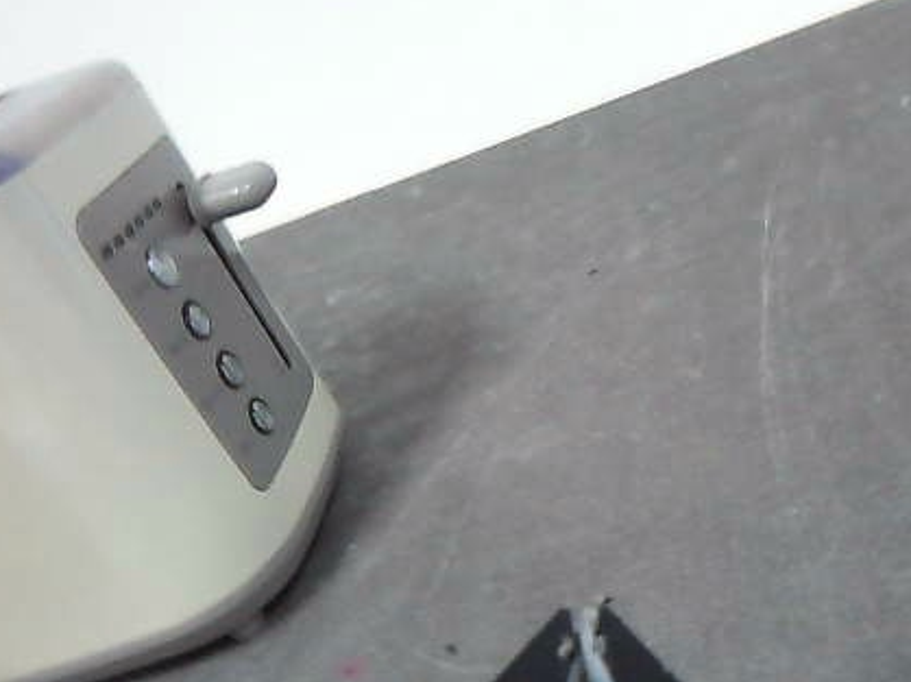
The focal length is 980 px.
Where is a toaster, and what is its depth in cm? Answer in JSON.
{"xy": [110, 425], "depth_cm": 31.1}
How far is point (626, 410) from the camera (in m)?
0.399
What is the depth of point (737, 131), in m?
0.601
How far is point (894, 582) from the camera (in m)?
0.281
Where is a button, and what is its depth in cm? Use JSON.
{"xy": [197, 317], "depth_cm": 34.4}
